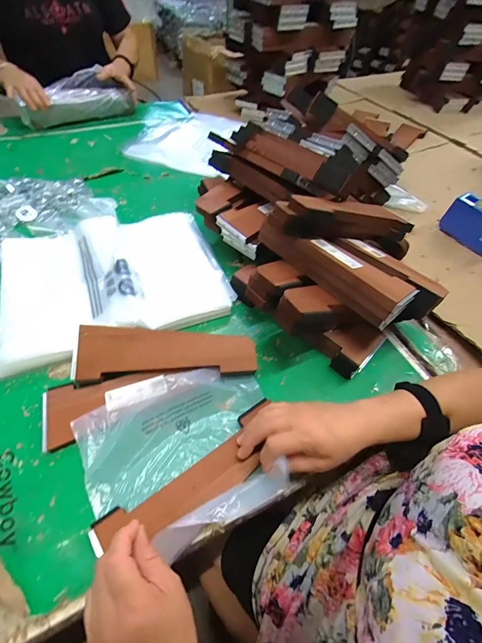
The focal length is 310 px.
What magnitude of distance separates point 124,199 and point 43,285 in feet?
0.985

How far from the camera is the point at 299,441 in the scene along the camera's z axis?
0.331 m

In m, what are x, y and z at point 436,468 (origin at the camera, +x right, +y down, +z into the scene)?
(0.177, 0.133, 0.278)

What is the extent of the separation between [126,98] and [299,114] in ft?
1.798

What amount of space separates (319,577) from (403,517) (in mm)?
186

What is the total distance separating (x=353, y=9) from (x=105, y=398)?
1.022 metres

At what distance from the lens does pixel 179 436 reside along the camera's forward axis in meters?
0.405

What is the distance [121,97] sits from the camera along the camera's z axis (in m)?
0.897

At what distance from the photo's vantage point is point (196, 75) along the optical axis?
3.572 feet

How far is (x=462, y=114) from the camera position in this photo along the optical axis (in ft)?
3.613

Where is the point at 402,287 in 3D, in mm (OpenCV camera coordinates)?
(215, -45, 409)

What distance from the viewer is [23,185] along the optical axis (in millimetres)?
690

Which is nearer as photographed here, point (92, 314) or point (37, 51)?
point (92, 314)

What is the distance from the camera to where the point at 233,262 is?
62.1 centimetres

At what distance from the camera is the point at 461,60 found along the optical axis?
932 millimetres

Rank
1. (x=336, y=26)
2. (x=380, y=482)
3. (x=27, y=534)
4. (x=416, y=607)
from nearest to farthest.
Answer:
(x=416, y=607)
(x=27, y=534)
(x=380, y=482)
(x=336, y=26)

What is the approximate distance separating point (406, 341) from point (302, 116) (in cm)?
55.3

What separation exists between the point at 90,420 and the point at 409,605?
36.3cm

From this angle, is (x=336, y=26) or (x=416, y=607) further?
(x=336, y=26)

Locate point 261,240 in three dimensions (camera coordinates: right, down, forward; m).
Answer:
(0.035, -0.134, 0.511)

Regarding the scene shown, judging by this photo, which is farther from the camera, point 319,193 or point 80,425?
point 319,193

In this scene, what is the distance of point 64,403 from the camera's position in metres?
0.405

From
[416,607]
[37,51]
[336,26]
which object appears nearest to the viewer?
[416,607]
